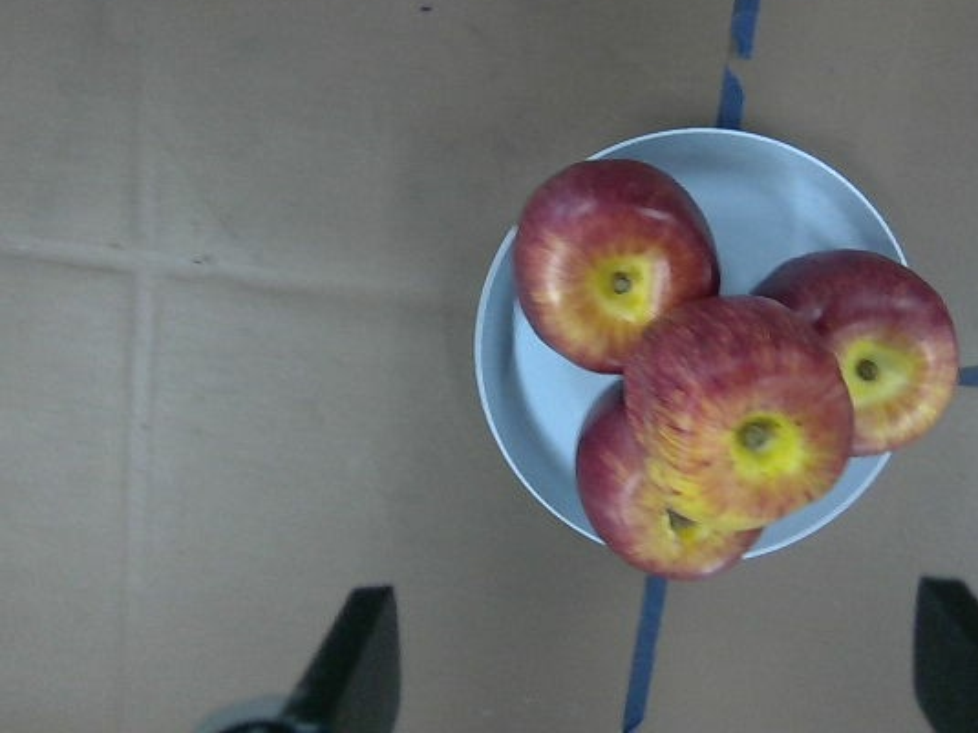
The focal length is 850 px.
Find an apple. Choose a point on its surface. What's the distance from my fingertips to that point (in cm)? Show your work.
Where the fingertips would meet: at (652, 602), depth ~ 16.0 cm
Apple: at (615, 247), depth ~ 28.3 cm
Ahead = object depth - fingertip depth = 28.3 - 16.0 = 12.3 cm
Right of the fingertips ~ -0.3 cm
Down from the fingertips ~ -7.4 cm
Distance = sqrt(ahead**2 + right**2 + down**2) = sqrt(12.3**2 + (-0.3)**2 + (-7.4)**2) = 14.4 cm
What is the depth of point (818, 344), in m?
0.240
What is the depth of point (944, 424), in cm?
37.3
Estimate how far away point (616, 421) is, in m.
0.318
